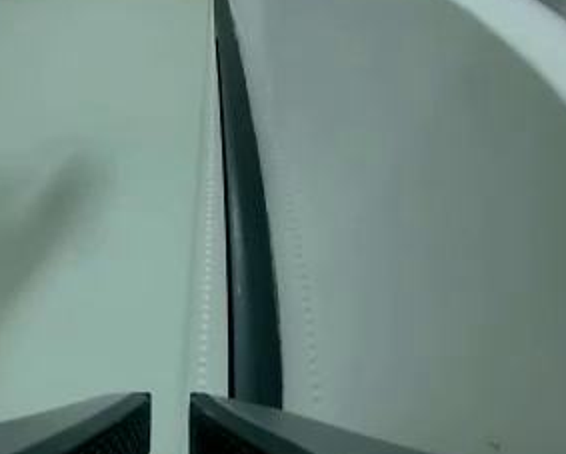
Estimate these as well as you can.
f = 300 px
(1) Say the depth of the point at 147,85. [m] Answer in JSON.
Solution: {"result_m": 0.409}
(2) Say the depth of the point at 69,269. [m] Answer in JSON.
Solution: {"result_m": 0.238}
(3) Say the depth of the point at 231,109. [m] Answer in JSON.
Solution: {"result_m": 0.383}
